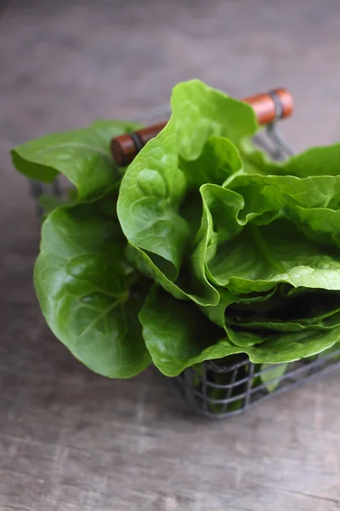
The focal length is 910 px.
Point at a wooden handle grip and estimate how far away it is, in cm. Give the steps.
Location: (257, 102)
Opposite edges: (111, 150), (291, 99)
Apparent span = √((291 - 111)² + (150 - 99)²) = 187 px
Actual span ≈ 10.5 cm
Distance from the camera = focal length · actual span / apparent span = 910 · 10.5 / 187 = 51.1 cm
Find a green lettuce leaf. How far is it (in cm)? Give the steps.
Location: (90, 289)
Opposite edges: (66, 206), (116, 376)
Apparent span = √((116 - 66)² + (376 - 206)²) = 177 px
Actual span ≈ 9.0 cm
Distance from the camera = focal length · actual span / apparent span = 910 · 9.0 / 177 = 46.3 cm
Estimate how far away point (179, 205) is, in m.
0.470
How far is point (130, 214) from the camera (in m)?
0.441
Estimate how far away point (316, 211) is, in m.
0.438
